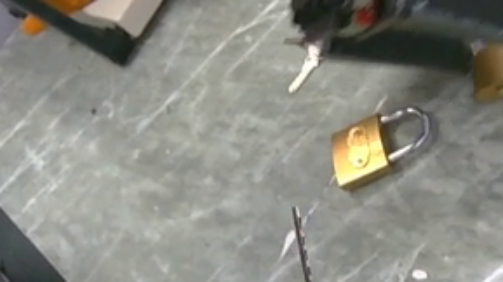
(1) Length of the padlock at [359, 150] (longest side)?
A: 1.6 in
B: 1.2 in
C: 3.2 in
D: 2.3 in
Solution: D
